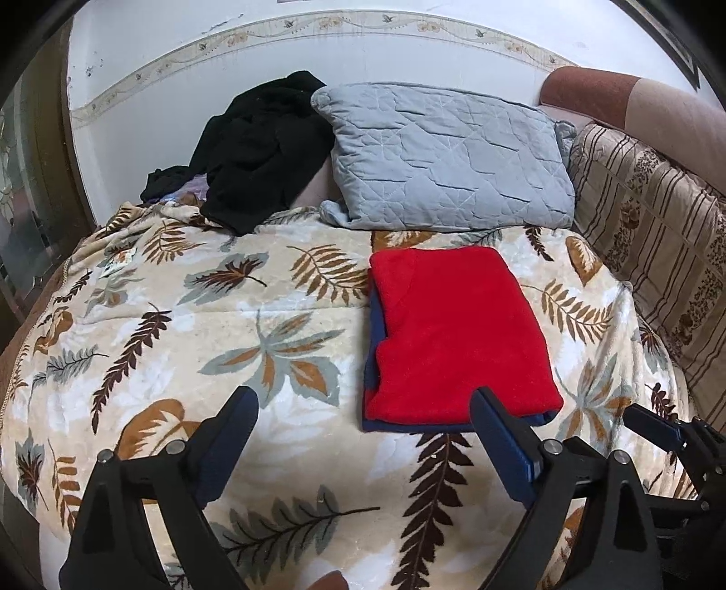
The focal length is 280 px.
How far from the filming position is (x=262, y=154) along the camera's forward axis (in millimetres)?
510

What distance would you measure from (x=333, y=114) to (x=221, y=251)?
1.152 ft

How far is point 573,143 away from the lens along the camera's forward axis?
0.462m

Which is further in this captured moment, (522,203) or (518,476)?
(522,203)

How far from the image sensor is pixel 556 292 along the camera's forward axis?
0.386 meters

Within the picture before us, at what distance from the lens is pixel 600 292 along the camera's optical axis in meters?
0.377

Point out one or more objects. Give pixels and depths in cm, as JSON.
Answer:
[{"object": "black garment", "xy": [263, 145], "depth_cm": 51.5}]

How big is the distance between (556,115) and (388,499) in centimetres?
93.5

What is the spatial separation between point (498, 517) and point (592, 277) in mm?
463

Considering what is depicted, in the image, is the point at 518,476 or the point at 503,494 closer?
the point at 518,476

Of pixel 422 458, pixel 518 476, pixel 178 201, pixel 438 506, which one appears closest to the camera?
pixel 518 476

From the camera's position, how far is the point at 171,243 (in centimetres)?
48.9

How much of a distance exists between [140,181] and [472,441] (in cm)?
131.2

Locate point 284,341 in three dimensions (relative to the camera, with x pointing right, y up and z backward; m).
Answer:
(-0.092, -0.035, -0.322)

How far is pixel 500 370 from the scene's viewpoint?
0.236 meters

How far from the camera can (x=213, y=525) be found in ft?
0.510

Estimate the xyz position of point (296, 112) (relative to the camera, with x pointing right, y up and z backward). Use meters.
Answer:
(-0.173, 0.533, -0.591)

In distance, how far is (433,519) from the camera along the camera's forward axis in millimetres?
172
